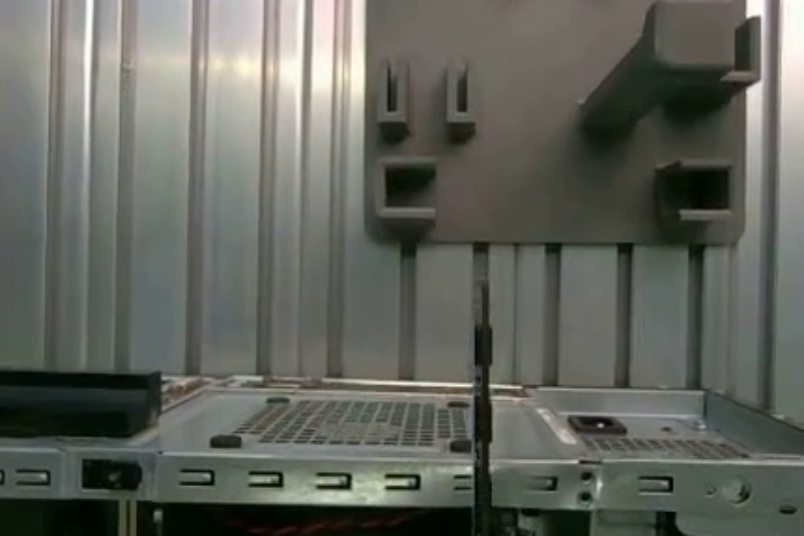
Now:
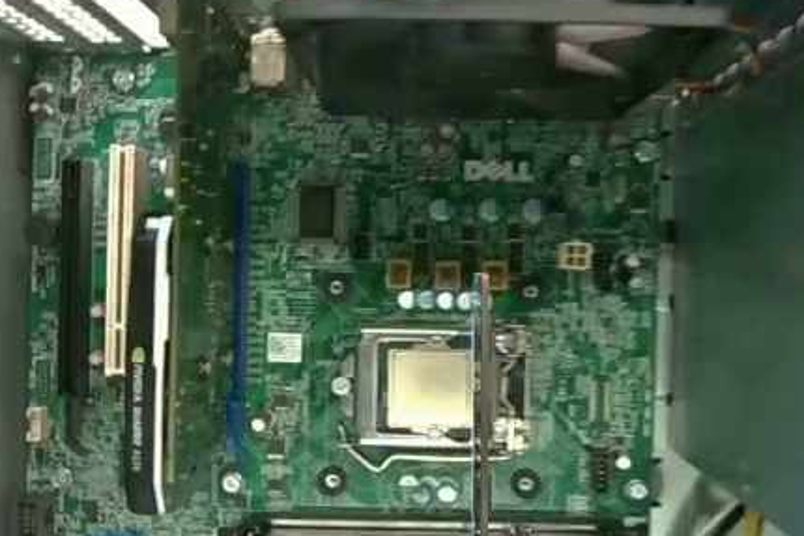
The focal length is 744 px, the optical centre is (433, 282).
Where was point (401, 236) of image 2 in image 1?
hidden
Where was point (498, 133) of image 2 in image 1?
hidden
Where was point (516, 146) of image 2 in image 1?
hidden
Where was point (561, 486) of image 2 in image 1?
out of view
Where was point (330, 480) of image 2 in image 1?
out of view
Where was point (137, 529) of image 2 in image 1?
out of view
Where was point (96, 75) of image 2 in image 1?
hidden
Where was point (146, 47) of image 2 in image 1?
hidden
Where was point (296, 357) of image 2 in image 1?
out of view
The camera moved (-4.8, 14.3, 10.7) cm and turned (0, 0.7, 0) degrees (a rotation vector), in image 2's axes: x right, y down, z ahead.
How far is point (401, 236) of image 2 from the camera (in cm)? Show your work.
Match in image 1: hidden, so can't triangulate
Depth by eye ≈ 28.9 cm
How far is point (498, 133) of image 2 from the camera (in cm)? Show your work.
Match in image 1: hidden, so can't triangulate
Depth by eye ≈ 28.9 cm
